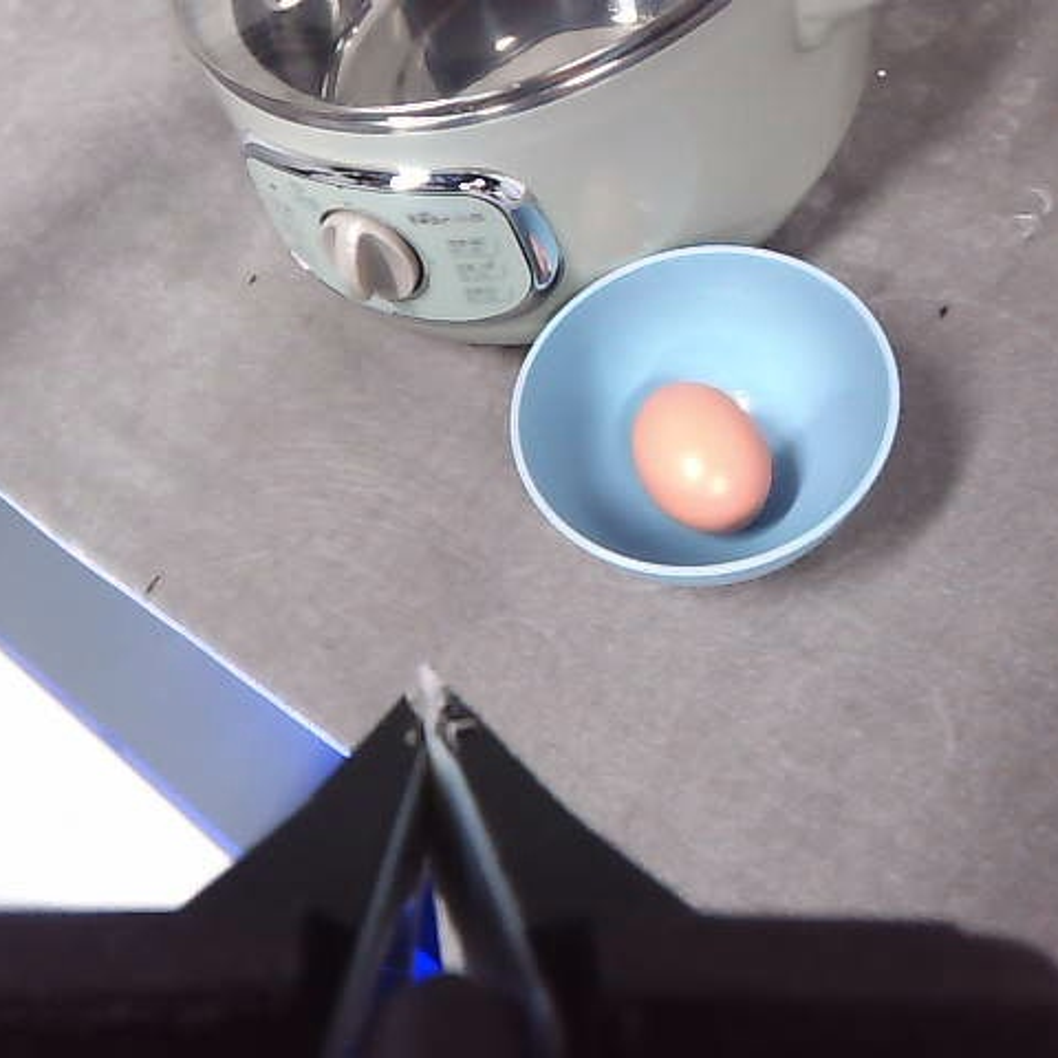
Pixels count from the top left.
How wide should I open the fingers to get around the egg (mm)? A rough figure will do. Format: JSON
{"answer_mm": 54}
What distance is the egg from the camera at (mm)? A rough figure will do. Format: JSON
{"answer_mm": 329}
